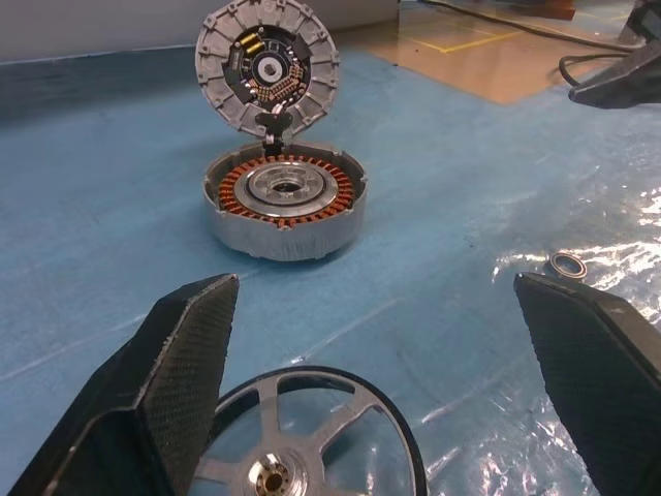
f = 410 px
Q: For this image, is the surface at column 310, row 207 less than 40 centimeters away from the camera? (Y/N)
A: Y.
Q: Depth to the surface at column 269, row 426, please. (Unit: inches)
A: 5.3 inches.
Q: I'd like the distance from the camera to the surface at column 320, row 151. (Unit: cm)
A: 26.5 centimeters.
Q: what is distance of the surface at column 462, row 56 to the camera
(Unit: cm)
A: 54.9 centimeters.
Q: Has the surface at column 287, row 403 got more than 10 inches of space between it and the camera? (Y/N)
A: N.
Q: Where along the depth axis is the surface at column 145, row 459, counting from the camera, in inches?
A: 2.4 inches.
